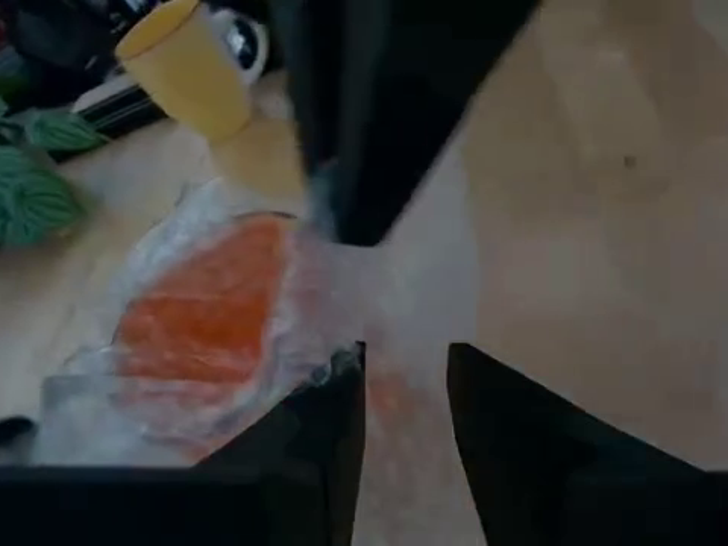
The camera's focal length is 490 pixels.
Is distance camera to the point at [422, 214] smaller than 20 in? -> yes
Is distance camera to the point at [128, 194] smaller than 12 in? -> no
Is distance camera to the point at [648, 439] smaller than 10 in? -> yes
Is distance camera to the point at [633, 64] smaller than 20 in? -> yes
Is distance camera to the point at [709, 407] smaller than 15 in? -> yes
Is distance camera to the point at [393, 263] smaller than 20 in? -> yes
